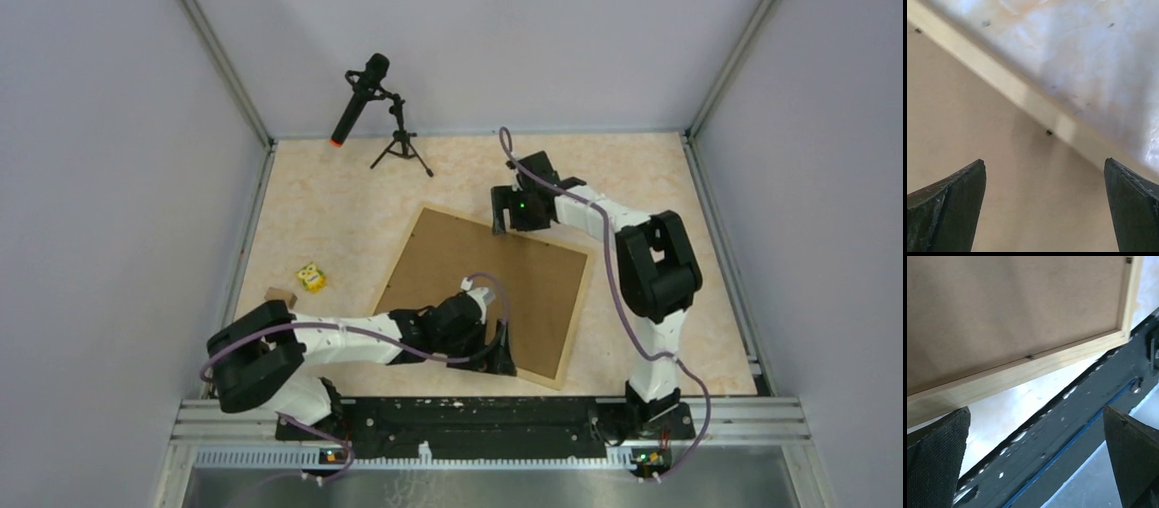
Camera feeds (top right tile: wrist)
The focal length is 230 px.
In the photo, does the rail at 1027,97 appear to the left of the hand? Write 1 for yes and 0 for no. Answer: 1
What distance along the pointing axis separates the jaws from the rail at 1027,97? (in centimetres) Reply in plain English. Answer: Approximately 4.9 cm.
